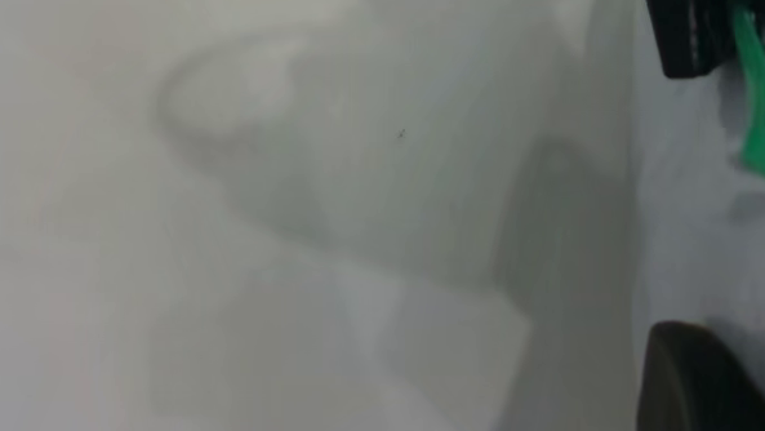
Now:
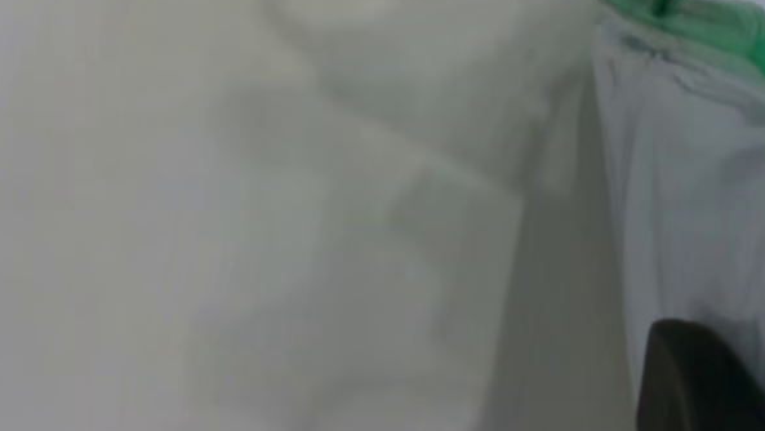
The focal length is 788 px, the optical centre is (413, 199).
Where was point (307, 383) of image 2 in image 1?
out of view
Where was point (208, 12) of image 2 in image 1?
[39, 129]
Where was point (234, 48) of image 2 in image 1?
[72, 170]
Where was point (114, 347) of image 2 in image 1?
out of view
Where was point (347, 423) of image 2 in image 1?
out of view
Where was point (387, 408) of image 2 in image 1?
out of view
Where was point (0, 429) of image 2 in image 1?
out of view
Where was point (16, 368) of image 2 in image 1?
out of view
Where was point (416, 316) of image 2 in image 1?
out of view
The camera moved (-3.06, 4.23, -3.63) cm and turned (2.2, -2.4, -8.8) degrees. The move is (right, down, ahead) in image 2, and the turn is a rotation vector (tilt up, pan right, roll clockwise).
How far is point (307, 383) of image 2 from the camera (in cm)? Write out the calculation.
Same point in image 1: out of view, so can't triangulate
Depth by eye ≈ 24.1 cm
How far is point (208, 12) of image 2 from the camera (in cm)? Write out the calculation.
Same point in image 1: (39, 129)
Lens distortion: small
Without the rotation = (39, 129) rotated by (-2.2, 2.4, 8.8) degrees = (92, 108)
Parallax in x = 92 − 208 = -116 px
Pixels from centre = 92 − 413 = -321 px
Depth = (focal length × move right − pixels from centre × move ahead) / parallax = (788 × (-3.06) − (-321) × (-3.63)) / (-116) = (-2411.28 − 1165.23) / (-116) = -3576.51 / (-116) = 30.8 cm
